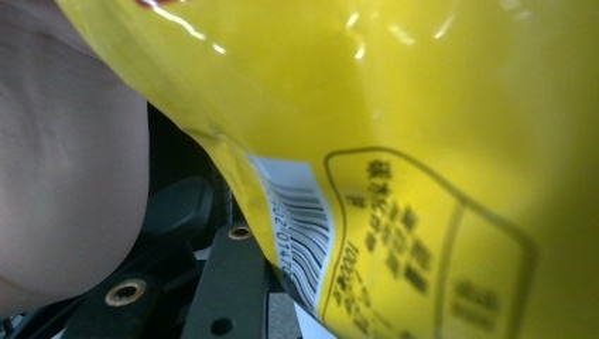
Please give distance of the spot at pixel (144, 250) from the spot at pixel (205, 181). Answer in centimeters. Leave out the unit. 8.8
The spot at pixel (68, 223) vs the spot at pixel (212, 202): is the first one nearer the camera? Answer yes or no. Yes
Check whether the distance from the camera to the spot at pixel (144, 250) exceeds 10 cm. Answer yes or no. Yes
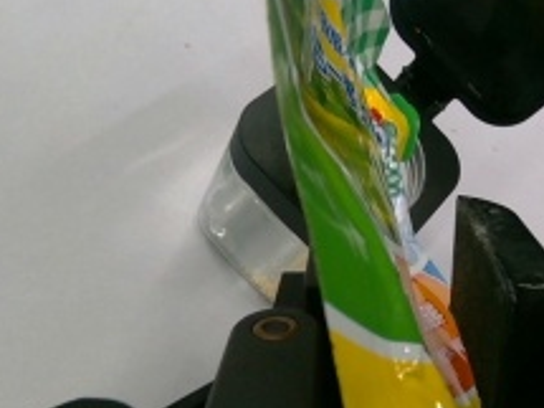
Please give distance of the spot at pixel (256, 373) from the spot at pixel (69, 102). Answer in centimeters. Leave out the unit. 22.8
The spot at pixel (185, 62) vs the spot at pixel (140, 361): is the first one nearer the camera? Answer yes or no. No
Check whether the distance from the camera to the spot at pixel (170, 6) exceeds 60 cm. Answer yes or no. No
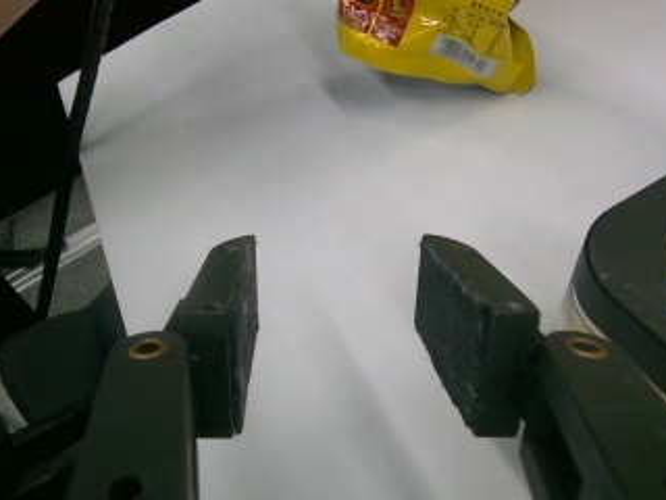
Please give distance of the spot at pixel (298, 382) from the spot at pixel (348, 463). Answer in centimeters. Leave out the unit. 3.8
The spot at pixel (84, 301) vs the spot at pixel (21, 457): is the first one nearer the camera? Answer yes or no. No
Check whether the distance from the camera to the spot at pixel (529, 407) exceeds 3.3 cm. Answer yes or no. Yes
